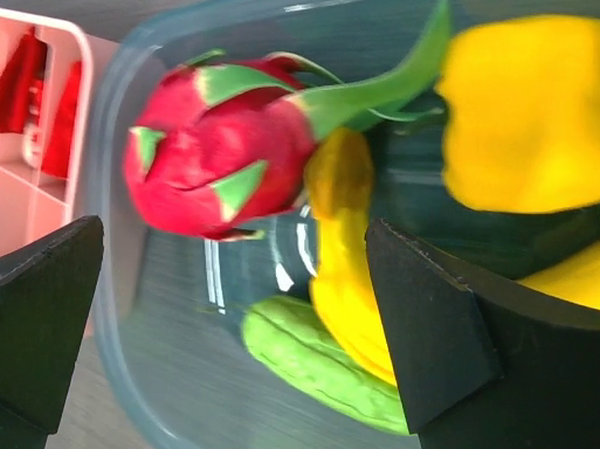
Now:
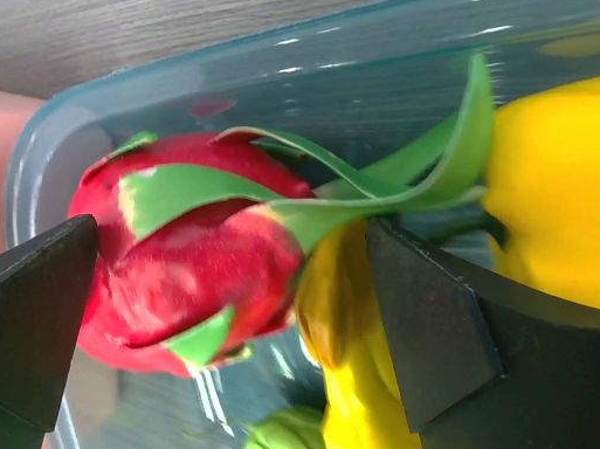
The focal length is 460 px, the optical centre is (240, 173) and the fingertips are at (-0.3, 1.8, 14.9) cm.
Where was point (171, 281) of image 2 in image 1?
[223, 140]
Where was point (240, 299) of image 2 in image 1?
[270, 160]
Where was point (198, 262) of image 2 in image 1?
[244, 130]
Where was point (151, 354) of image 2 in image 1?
[198, 195]
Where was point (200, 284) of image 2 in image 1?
[243, 145]
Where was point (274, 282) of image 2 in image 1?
[293, 159]
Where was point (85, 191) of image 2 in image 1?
[163, 89]
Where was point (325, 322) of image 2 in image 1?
[327, 181]
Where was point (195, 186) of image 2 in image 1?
[250, 77]
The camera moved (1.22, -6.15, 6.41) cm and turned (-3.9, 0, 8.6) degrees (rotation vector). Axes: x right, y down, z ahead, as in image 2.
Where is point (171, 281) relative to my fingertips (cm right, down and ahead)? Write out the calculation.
Same point in image 1: (223, 140)
Lens distortion: small
Without the rotation = (223, 140) rotated by (3.9, 0, -8.6) degrees = (216, 111)
Shift in y = 111 - 281 = -170 px
Pixels from centre = 111 - 173 = -62 px
Depth = (focal length · move down - pixels from centre · move ahead) / shift = (460 · (-6.15) - (-62) · 6.41) / (-170) = (-2829 - (-397.42)) / (-170) = -2431.58 / (-170) = 14.3 cm
Right of the camera = (x - centre x) · depth / focal length = (171 - 240) · 14.3 / 460 = -2.1 cm
Down from the camera = (y - centre y) · depth / focal length = (281 - 173) · 14.3 / 460 = 3.4 cm
Offset = (right, down, depth) - fingertips = (-2.1, 3.4, 14.3) - (-0.3, 1.8, 14.9) = (-1.8, 1.6, -0.6) cm
Between the fingers? yes
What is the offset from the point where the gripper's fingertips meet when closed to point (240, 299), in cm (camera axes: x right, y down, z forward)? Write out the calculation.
Same point in image 1: (270, 160)
Lens distortion: small
Without the rotation = (270, 160) rotated by (3.9, 0, -8.6) degrees = (265, 124)
Shift in y = 124 - 299 = -175 px
Pixels from centre = 124 - 173 = -49 px
Depth = (focal length · move down - pixels from centre · move ahead) / shift = (460 · (-6.15) - (-49) · 6.41) / (-175) = (-2829 - (-314.09)) / (-175) = -2514.91 / (-175) = 14.4 cm
Right of the camera = (x - centre x) · depth / focal length = (240 - 240) · 14.4 / 460 = 0.0 cm
Down from the camera = (y - centre y) · depth / focal length = (299 - 173) · 14.4 / 460 = 3.9 cm
Offset = (right, down, depth) - fingertips = (0.0, 3.9, 14.4) - (-0.3, 1.8, 14.9) = (0.3, 2.1, -0.5) cm
Between the fingers? yes
